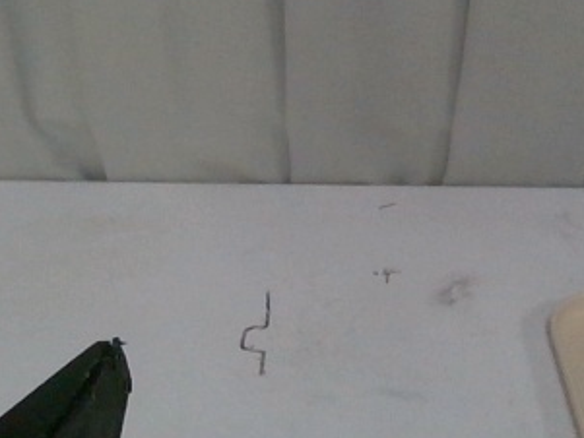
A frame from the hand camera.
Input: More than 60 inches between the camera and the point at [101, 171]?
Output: no
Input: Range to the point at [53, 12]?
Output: It's about 20.4 inches away.
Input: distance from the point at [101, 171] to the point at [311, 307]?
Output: Just about 8.7 inches.
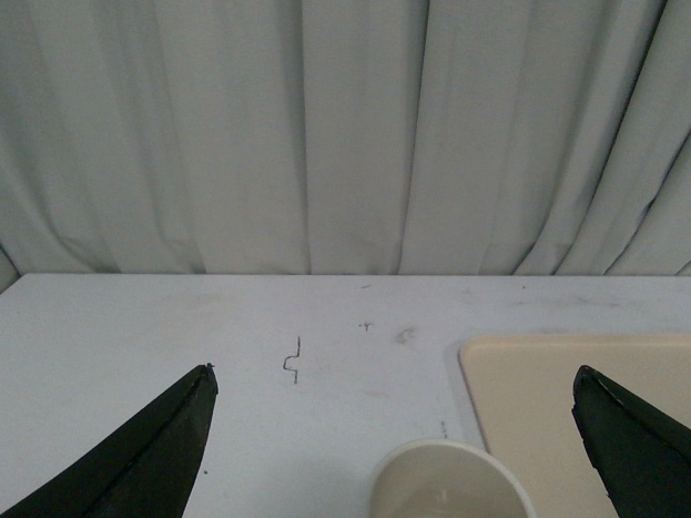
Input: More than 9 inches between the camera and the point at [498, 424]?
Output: yes
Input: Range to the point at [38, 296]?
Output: It's about 22.3 inches away.
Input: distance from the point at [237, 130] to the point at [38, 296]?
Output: Just about 13.8 inches.
